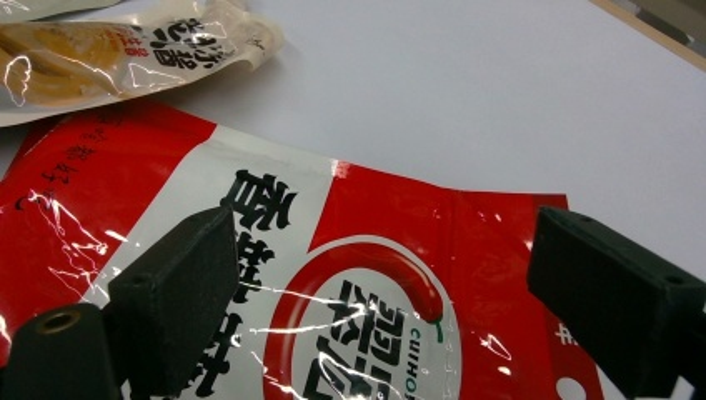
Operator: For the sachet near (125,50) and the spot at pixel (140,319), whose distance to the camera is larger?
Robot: the sachet near (125,50)
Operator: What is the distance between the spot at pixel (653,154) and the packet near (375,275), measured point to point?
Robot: ~21.0 centimetres
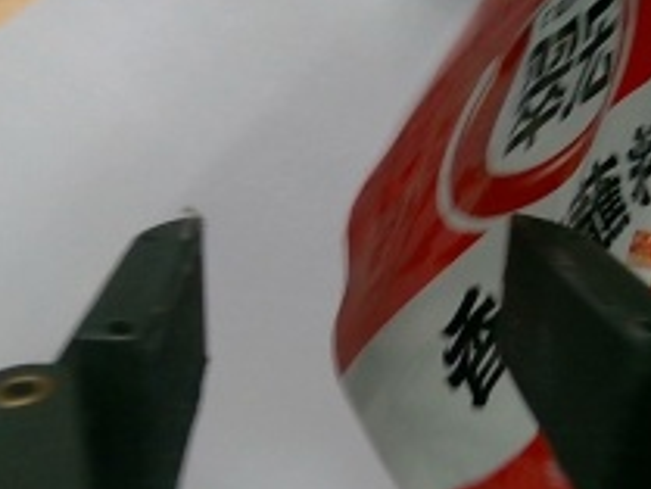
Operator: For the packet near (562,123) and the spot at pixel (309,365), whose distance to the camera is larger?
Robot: the spot at pixel (309,365)
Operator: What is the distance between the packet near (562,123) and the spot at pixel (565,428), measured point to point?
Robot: ~9.8 centimetres
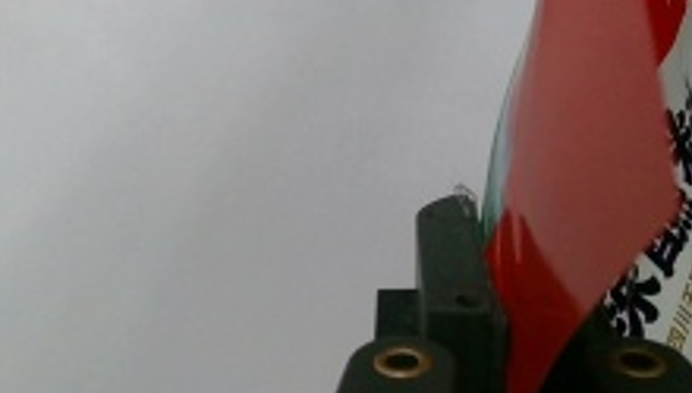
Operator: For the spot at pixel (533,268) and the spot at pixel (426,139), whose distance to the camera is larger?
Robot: the spot at pixel (426,139)
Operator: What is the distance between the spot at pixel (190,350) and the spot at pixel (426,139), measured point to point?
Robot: ~12.5 centimetres
